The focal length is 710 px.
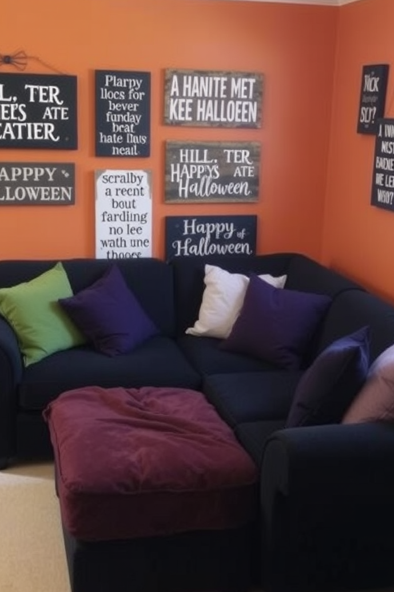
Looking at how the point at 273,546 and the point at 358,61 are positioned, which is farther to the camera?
the point at 358,61

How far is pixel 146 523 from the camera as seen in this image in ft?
7.60

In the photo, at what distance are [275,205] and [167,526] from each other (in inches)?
93.0

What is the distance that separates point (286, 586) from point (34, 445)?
1411mm

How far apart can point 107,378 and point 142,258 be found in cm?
95

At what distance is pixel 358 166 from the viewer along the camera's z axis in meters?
3.88

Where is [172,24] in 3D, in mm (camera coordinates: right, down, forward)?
(-136, -1492, 3812)

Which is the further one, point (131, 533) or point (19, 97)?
point (19, 97)

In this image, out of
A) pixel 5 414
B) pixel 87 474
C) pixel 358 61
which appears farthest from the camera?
pixel 358 61

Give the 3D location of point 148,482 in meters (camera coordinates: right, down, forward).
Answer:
(-0.16, 0.60, 2.31)

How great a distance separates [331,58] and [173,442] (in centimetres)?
264

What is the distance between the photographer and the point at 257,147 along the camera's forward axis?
4.09 meters

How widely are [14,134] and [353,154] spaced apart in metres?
1.87

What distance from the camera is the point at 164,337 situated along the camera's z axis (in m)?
3.85

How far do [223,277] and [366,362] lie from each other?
144 centimetres

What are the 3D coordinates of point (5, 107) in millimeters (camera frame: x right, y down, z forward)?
(-1010, -993, 3669)

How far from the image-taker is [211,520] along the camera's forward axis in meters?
2.37

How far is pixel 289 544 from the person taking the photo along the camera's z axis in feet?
7.74

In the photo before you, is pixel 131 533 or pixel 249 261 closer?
pixel 131 533

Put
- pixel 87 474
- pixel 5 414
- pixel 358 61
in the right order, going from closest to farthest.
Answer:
1. pixel 87 474
2. pixel 5 414
3. pixel 358 61

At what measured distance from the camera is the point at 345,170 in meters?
4.04

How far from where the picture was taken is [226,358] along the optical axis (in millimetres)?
3510

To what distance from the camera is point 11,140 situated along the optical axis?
371 centimetres
